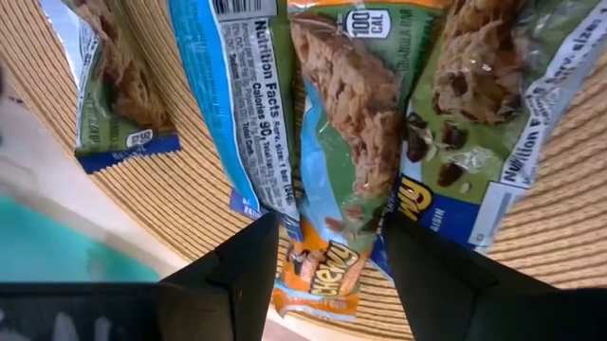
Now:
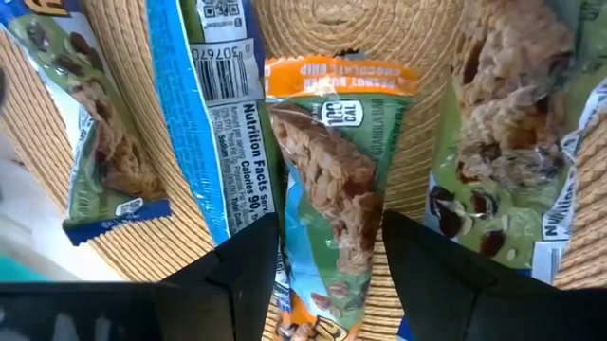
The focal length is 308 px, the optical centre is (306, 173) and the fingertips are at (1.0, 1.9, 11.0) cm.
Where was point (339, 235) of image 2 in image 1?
[357, 156]
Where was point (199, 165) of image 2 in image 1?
[209, 85]
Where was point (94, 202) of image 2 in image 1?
[105, 129]
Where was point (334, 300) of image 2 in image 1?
[347, 224]
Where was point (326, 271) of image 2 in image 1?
[342, 194]
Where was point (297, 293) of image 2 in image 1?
[310, 219]
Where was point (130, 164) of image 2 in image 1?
[139, 91]
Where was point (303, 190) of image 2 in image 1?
[322, 110]
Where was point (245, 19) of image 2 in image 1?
out of view
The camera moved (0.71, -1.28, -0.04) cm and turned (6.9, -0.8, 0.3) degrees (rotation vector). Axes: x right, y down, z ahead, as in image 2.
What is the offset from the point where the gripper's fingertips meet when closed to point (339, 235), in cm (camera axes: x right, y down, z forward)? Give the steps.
Match in image 1: (357, 156)
Lens distortion: small
Corrected for the turn = (357, 156) rotated by (-6.9, 0.8, -0.3) degrees = (361, 193)
Disparity in y = 193 - 235 = -42 px
Pixels from centre = 193 - 173 = 20 px
Depth = (focal length * move down - pixels from centre * move ahead) / disparity = (308 * (-1.28) - 20 * (-0.04)) / (-42) = (-394.24 - (-0.8)) / (-42) = -393.44 / (-42) = 9.4 cm
Right of the camera = (x - centre x) * depth / focal length = (339 - 306) * 9.4 / 308 = 1.0 cm
Down from the camera = (y - centre y) * depth / focal length = (235 - 173) * 9.4 / 308 = 1.9 cm
Offset = (right, down, depth) - fingertips = (1.0, 1.9, 9.4) - (1.0, 1.9, 11.0) = (0.0, 0.0, -1.6) cm
Would the fingertips close on that exact spot? yes
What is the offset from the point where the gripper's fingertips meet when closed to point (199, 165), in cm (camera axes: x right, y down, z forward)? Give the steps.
Match in image 1: (209, 85)
Lens distortion: small
Corrected for the turn = (209, 85) rotated by (-6.9, 0.8, -0.3) degrees = (216, 125)
Disparity in y = 125 - 165 = -40 px
Pixels from centre = 125 - 173 = -48 px
Depth = (focal length * move down - pixels from centre * move ahead) / disparity = (308 * (-1.28) - (-48) * (-0.04)) / (-40) = (-394.24 - 1.92) / (-40) = -396.16 / (-40) = 9.9 cm
Right of the camera = (x - centre x) * depth / focal length = (199 - 306) * 9.9 / 308 = -3.4 cm
Down from the camera = (y - centre y) * depth / focal length = (165 - 173) * 9.9 / 308 = -0.3 cm
Offset = (right, down, depth) - fingertips = (-3.4, -0.3, 9.9) - (1.0, 1.9, 11.0) = (-4.4, -2.2, -1.1) cm
Would the fingertips close on that exact spot? no
